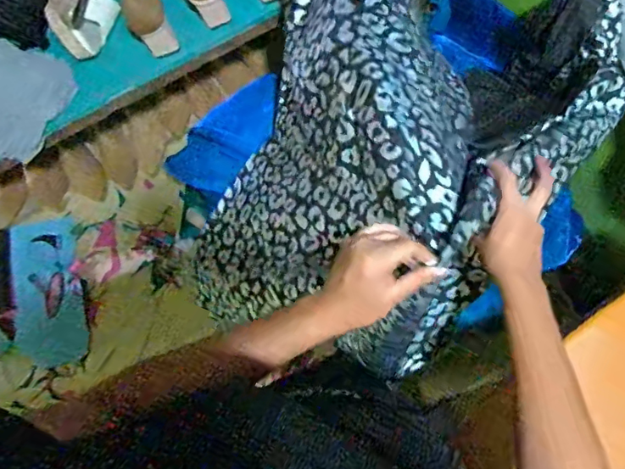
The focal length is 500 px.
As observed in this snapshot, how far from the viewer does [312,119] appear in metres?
0.659

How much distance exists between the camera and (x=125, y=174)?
4.690 feet

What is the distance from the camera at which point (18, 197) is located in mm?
1384

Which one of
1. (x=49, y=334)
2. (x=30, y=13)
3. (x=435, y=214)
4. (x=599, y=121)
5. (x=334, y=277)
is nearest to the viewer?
(x=334, y=277)

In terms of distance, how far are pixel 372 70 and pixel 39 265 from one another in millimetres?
1284

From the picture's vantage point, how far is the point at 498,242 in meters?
0.482

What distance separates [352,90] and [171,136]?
88.8cm

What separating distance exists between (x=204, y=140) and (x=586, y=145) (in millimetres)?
698

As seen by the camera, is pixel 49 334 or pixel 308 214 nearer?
pixel 308 214

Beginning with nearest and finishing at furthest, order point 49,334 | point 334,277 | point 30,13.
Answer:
point 334,277
point 30,13
point 49,334

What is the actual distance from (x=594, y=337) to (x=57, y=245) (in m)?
1.385

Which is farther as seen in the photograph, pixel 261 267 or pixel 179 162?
pixel 179 162

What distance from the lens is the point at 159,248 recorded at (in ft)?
4.931

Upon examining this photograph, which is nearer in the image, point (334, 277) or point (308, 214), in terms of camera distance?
point (334, 277)

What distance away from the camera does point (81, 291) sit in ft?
5.016

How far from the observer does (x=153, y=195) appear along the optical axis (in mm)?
1494

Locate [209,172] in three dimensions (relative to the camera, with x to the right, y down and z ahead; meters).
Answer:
(-0.194, -0.124, 1.024)

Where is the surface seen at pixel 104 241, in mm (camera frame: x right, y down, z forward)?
(-561, 13, 1511)

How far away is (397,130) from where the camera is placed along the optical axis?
52.0 cm

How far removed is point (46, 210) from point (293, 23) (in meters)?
1.022

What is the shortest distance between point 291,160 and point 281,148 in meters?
0.051

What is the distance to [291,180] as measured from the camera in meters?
0.730

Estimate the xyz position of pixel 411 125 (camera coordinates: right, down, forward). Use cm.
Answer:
(10.8, -11.7, 52.6)
